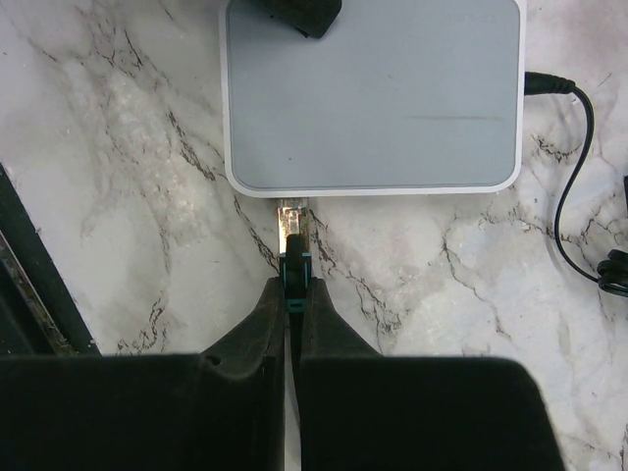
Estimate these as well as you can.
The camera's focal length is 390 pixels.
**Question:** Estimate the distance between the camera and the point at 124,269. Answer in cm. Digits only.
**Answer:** 15.2

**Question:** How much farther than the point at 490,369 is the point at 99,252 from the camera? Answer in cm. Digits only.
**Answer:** 11.8

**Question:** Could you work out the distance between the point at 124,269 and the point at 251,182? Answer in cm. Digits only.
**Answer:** 6.6

